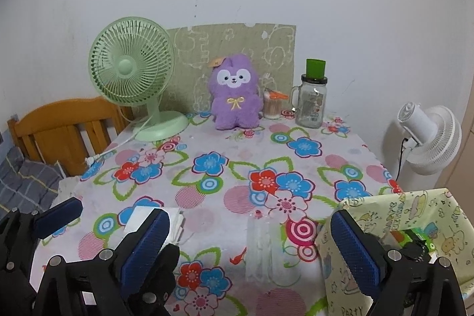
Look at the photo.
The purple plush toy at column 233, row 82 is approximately 12.5 cm in width.
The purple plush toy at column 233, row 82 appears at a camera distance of 52.2 cm.
